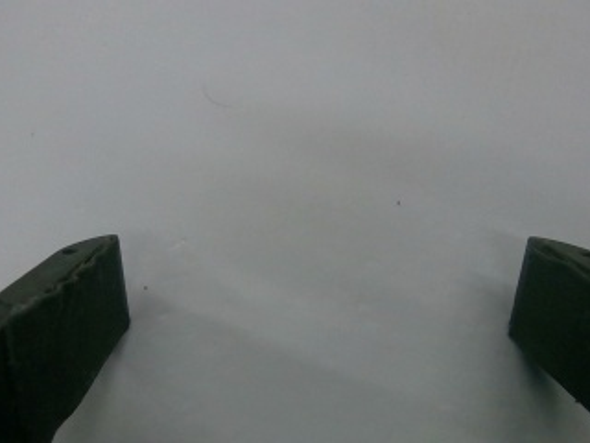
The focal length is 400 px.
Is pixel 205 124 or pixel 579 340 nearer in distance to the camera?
pixel 579 340

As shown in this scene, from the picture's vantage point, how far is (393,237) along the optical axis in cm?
10.6

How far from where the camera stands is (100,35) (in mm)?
135

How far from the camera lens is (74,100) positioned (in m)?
0.122

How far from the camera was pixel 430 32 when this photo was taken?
5.39 inches

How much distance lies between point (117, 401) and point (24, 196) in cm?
6.4

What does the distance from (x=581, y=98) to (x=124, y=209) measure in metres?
0.139

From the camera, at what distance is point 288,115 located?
0.120 metres

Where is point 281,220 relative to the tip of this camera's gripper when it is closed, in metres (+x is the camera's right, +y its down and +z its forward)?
(-0.008, -0.007, -0.007)

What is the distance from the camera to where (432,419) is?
0.086 metres

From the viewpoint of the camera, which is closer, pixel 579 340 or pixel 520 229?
pixel 579 340

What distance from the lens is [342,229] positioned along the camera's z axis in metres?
0.105

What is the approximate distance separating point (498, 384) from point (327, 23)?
12.0cm

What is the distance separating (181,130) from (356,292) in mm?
68

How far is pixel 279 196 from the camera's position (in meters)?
0.108

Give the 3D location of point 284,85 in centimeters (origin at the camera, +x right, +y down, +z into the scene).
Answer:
(-0.3, -4.2, 12.5)

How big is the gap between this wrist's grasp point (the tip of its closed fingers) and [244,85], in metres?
0.054

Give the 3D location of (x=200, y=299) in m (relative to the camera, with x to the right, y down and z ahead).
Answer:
(-0.023, 0.019, 0.096)

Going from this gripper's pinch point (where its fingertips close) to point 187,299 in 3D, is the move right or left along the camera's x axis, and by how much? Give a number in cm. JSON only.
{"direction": "left", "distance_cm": 3.1}

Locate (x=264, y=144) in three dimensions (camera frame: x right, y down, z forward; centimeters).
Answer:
(-0.9, -2.2, 11.6)

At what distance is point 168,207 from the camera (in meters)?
0.106

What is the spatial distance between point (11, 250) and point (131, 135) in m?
0.044

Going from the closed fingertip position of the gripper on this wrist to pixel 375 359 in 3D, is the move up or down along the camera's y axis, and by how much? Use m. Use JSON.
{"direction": "down", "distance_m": 0.025}

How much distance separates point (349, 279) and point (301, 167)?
0.034 m
